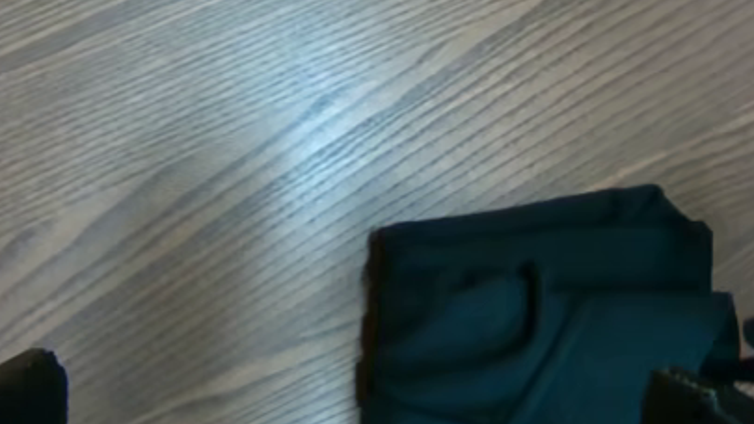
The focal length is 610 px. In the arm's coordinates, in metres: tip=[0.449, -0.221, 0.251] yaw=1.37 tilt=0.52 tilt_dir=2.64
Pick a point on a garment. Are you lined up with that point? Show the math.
Garment: pixel (538, 300)
Going straight down, the gripper lands at: (279, 248)
Gap right in the image ≈ 0.143 m
Gap up in the image ≈ -0.028 m
Image right, in the arm's axes = (cos(yaw), sin(yaw)) = (cos(1.37), sin(1.37)) = (0.199, 0.980)
Image up, in the arm's axes = (-sin(yaw), cos(yaw)) = (-0.980, 0.199)
Move = gap right * image right + gap up * image up = 0.143 * (0.199, 0.980) + (-0.028) * (-0.980, 0.199) = (0.056, 0.135) m
Target = tip + move = (0.449, -0.221) + (0.056, 0.135) = (0.505, -0.086) m
Length of the move = sqrt(0.056^2 + 0.135^2) = 0.146 m
Lined up (within 0.02 m)? 0.146 >= 0.02, so no
